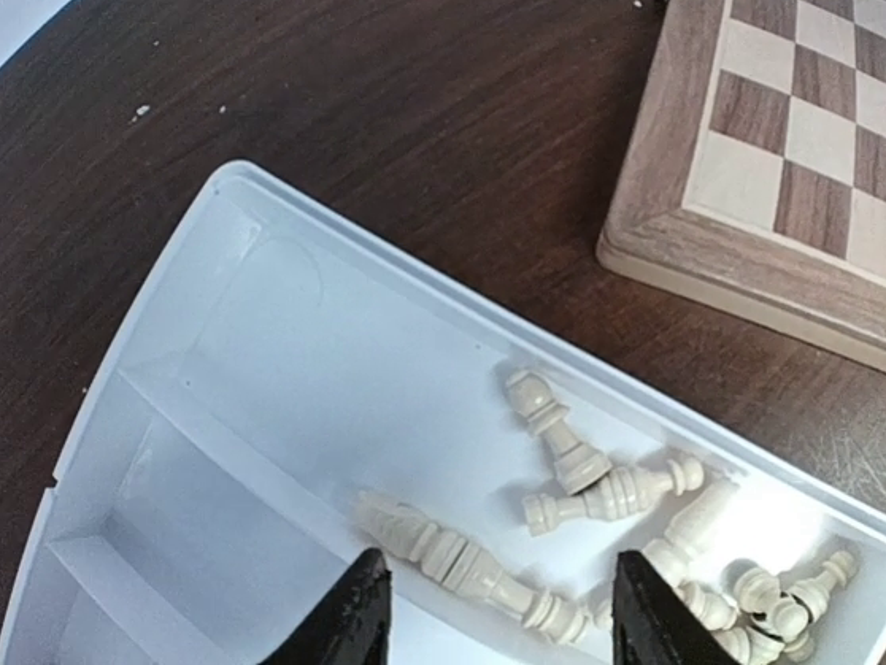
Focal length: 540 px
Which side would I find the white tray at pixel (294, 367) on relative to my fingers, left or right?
left
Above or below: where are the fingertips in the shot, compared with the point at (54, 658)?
above
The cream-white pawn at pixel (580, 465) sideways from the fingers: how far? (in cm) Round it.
2 cm right
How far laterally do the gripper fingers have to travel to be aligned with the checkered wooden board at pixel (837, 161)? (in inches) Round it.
5 in right
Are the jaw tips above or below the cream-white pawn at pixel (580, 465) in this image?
below
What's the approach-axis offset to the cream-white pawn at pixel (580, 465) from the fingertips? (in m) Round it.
0.06 m
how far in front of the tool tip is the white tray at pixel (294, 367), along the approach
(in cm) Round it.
9 cm
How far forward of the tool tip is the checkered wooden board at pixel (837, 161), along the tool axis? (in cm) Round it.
11 cm
